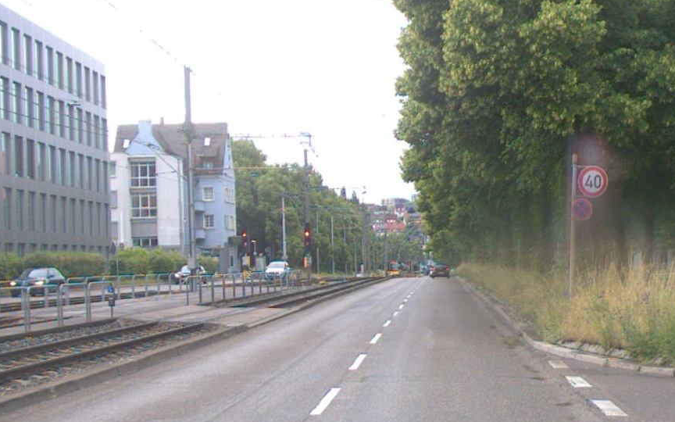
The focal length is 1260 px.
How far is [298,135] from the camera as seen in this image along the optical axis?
207 feet

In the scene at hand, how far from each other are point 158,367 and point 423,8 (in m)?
13.6

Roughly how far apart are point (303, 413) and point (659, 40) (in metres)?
20.4

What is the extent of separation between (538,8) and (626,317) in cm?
1110

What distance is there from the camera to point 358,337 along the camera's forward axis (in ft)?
87.1

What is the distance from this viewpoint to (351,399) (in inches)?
575

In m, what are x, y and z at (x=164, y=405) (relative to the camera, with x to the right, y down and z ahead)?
(-1.92, 2.07, 14.31)

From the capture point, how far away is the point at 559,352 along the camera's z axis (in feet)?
71.1

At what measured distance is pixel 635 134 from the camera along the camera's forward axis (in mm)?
33715

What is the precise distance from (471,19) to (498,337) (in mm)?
6549

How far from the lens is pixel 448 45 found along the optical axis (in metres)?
27.4

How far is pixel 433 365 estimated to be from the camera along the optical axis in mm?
19513

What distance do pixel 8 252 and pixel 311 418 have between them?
207ft

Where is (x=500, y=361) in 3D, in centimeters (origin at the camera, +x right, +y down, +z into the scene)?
(262, 231, 2017)

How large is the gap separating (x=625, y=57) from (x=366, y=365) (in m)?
14.1

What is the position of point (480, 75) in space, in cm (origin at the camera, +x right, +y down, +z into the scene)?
(310, -281, 2735)

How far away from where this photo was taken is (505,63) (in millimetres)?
27397

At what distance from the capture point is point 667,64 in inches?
1135
